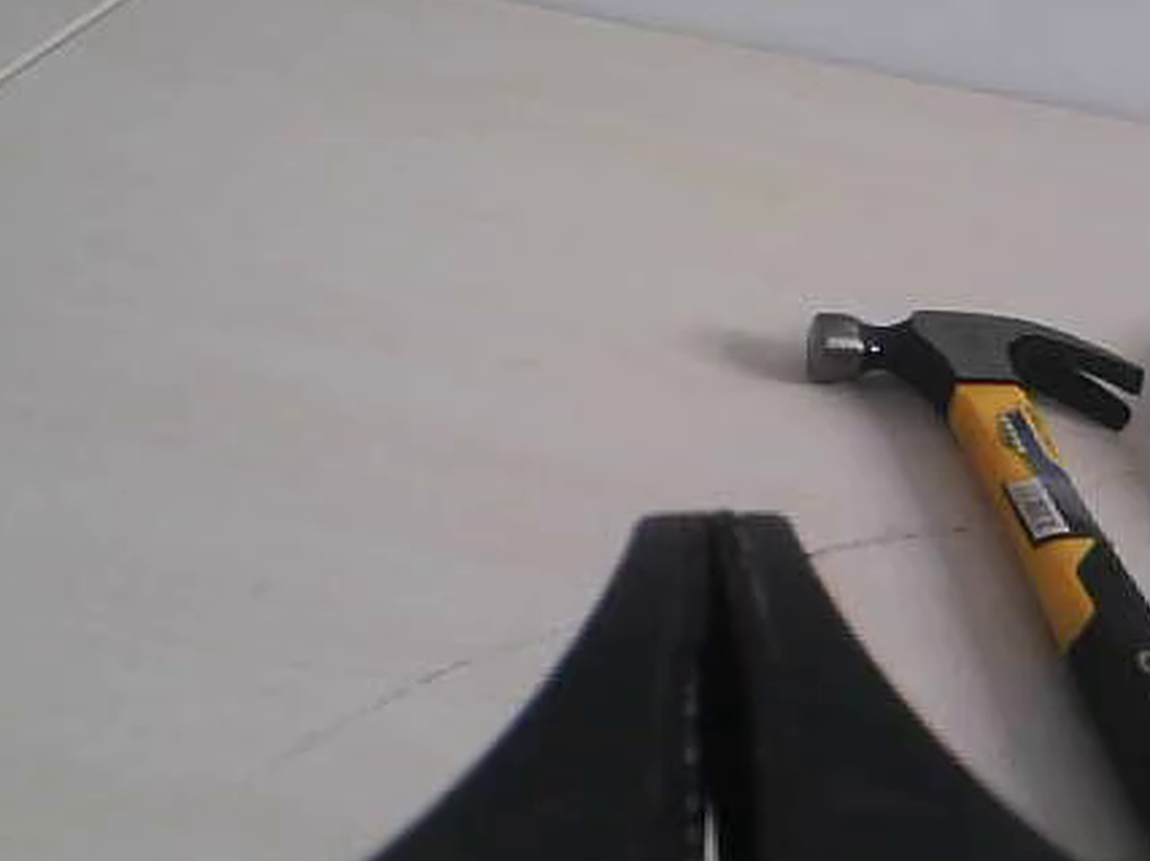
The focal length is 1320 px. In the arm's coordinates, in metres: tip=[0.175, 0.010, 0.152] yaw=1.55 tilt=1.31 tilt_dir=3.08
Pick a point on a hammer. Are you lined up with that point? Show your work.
Hammer: pixel (1051, 535)
Where the gripper would land, going straight down: below the picture
Gap right in the picture ≈ 0.122 m
Gap up in the picture ≈ 0.186 m
Picture right, in the arm's axes = (cos(yaw), sin(yaw)) = (cos(1.55), sin(1.55)) = (0.021, 1.000)
Picture up, in the arm's axes = (-sin(yaw), cos(yaw)) = (-1.000, 0.021)
Move = gap right × picture right + gap up × picture up = 0.122 × (0.021, 1.000) + 0.186 × (-1.000, 0.021) = (-0.183, 0.126) m
New position = tip + move = (0.175, 0.010) + (-0.183, 0.126) = (-0.008, 0.136) m
Length of the move = √((-0.183)² + 0.126²) = 0.222 m
Lined up (within 0.02 m)? 0.222 ≥ 0.02, so no
